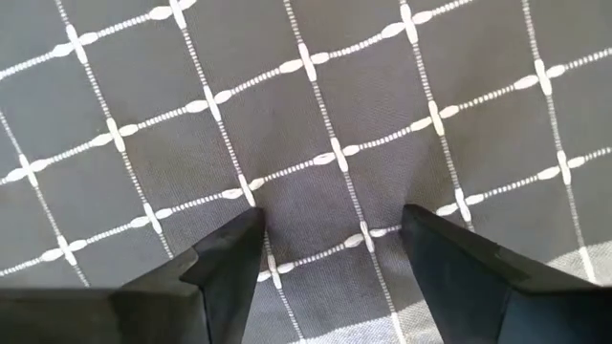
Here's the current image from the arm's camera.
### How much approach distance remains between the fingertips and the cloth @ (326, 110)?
0.5 cm along the approach axis.

